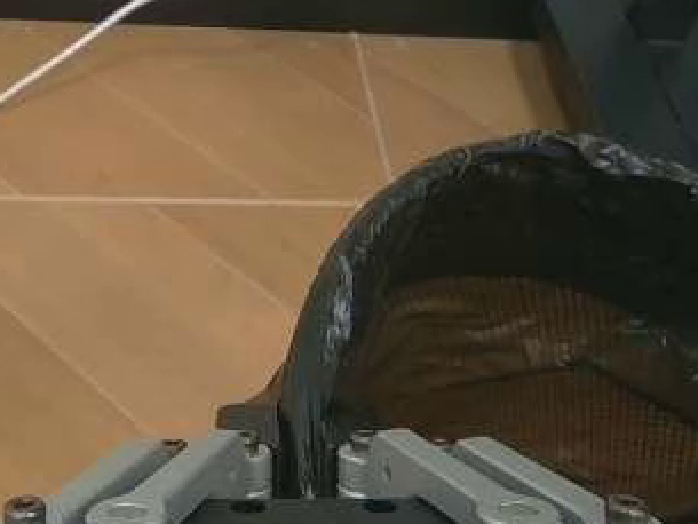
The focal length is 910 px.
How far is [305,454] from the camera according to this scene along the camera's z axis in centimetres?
18.5

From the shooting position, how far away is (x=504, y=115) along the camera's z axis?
84.9 cm

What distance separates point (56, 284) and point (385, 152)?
30.8 cm

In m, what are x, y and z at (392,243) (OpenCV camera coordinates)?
(0.011, -0.005, 0.246)

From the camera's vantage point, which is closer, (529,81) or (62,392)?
(62,392)

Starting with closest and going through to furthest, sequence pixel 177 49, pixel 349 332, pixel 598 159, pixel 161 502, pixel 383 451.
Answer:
pixel 161 502 → pixel 383 451 → pixel 349 332 → pixel 598 159 → pixel 177 49

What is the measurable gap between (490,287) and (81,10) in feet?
2.082

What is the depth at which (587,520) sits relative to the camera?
132 millimetres

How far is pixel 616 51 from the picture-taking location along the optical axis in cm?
78.4

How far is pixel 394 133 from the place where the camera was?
80.6cm

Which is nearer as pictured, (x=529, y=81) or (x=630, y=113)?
(x=630, y=113)

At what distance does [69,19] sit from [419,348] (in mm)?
645

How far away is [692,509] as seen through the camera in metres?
0.314

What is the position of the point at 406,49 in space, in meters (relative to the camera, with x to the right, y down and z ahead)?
(0.055, -0.210, 0.887)

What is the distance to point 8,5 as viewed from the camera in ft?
2.622

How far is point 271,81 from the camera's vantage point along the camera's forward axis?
82.4 centimetres

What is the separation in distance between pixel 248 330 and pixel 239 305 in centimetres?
2.2

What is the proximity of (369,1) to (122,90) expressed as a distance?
25.6 cm

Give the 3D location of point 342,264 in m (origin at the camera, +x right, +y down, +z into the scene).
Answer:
(-0.002, 0.000, 0.219)

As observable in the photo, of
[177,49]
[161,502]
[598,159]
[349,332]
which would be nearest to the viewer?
[161,502]

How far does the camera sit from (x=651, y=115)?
735 millimetres

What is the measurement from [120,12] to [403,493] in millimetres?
682
